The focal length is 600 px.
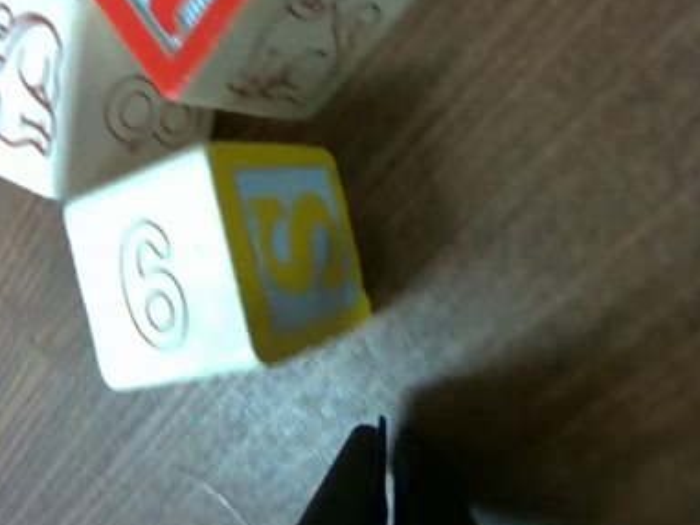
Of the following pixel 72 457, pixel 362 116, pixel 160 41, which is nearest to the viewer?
pixel 160 41

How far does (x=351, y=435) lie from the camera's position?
8.8cm

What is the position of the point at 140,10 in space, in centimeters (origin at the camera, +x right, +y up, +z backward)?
(-2.7, 3.2, -7.6)

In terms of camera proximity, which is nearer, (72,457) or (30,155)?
(30,155)

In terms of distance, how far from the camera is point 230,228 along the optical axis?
0.075m

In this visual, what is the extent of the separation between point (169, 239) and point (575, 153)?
0.055 m

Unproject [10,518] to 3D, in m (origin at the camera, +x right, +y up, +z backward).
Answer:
(-0.090, -0.068, -0.167)

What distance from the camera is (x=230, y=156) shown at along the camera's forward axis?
7.8 centimetres

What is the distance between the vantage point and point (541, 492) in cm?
8.8

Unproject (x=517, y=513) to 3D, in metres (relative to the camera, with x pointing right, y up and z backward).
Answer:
(0.026, -0.038, -0.091)

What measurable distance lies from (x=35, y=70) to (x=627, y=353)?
0.306ft

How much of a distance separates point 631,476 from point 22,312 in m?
0.140

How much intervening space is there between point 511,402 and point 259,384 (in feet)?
0.159

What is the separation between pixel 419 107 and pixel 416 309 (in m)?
0.032

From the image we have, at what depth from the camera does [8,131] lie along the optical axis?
0.094 metres

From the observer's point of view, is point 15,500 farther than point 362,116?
Yes

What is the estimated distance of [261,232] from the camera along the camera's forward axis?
0.080 meters

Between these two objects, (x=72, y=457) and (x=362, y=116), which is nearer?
(x=362, y=116)

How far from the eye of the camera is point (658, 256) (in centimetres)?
7.5

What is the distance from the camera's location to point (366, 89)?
94 mm

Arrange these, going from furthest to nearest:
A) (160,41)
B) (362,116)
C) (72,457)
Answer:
1. (72,457)
2. (362,116)
3. (160,41)

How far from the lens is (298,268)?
0.085 metres
